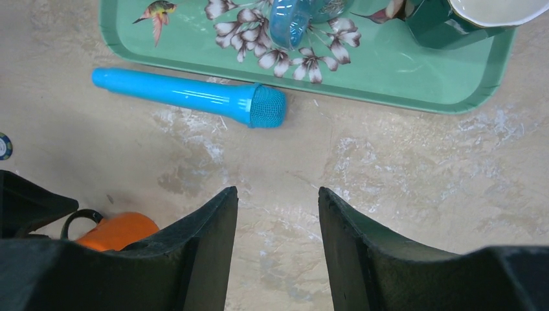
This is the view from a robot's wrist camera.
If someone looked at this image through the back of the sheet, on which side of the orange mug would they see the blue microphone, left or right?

left

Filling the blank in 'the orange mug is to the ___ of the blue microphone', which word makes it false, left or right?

right

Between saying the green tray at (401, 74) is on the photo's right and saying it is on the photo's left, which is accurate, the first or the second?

the first

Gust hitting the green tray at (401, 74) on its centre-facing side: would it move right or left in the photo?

right

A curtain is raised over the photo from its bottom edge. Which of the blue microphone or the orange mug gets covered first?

the orange mug

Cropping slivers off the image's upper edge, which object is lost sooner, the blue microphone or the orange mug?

the blue microphone

